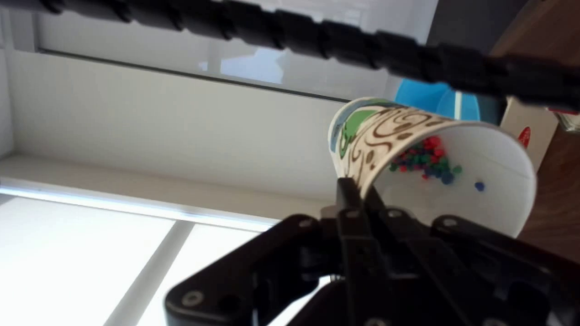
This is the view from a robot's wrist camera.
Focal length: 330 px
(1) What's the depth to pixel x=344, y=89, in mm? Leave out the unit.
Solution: 1783
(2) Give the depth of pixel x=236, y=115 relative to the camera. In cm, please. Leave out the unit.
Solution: 186.0
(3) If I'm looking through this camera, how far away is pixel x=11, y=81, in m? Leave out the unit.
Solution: 1.858
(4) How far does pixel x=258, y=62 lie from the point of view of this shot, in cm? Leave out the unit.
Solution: 175.9
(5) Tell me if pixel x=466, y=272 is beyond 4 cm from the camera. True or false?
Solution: true
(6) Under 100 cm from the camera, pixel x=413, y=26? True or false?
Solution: false
